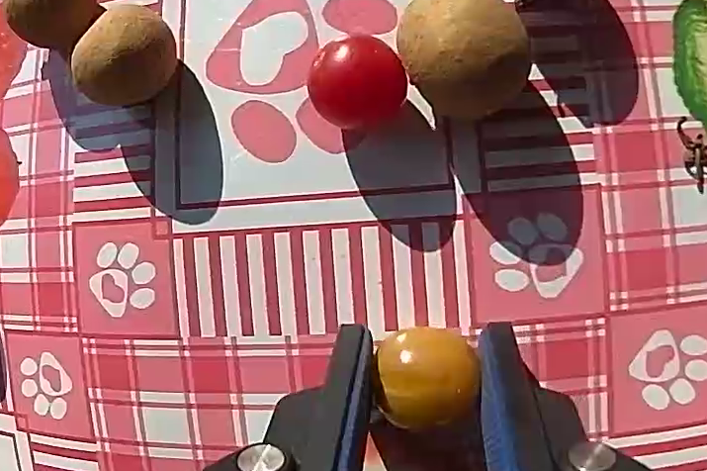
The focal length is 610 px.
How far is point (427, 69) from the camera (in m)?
0.113
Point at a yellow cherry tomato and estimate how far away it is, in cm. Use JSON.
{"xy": [429, 378], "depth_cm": 11.0}
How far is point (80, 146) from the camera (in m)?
0.140
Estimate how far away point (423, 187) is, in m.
0.133
